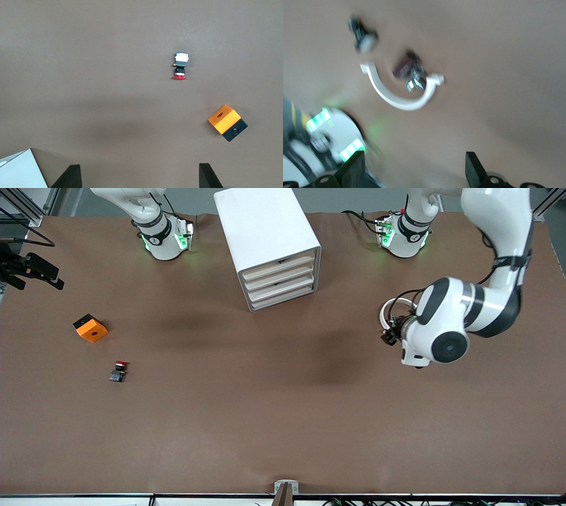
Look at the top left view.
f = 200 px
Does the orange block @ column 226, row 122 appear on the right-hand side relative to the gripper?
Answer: Yes
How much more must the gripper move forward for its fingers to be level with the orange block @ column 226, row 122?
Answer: Around 0.382 metres to go.
